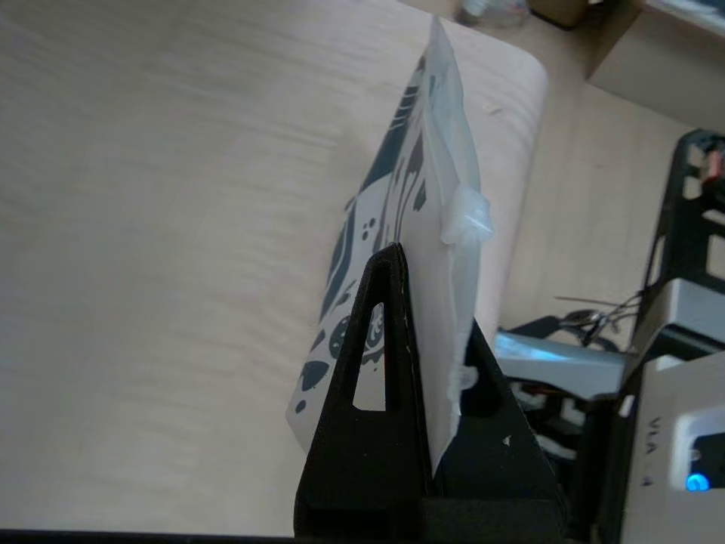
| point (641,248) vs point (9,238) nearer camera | point (9,238) |
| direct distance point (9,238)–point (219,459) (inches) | 6.1 |
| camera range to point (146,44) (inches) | 12.2 |
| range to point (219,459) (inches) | 8.9 |
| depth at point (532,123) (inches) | 13.4 |
